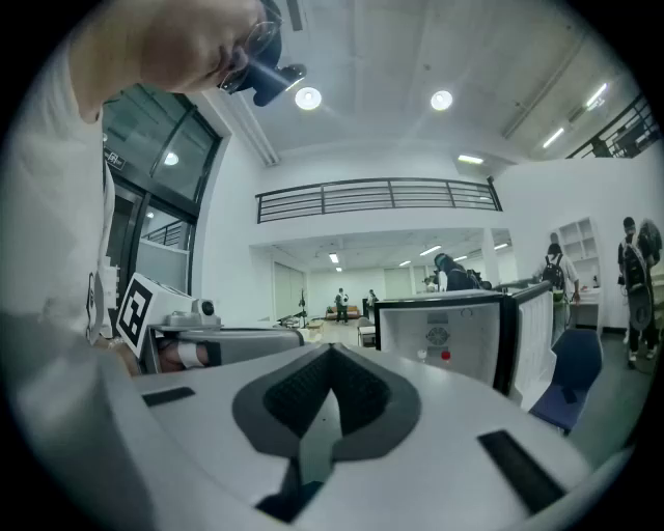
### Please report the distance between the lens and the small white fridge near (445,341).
Approximately 54.3 centimetres.

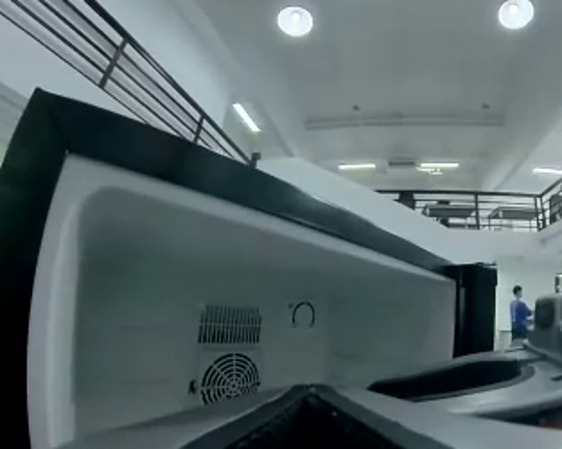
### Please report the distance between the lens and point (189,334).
Approximately 29.9 centimetres.

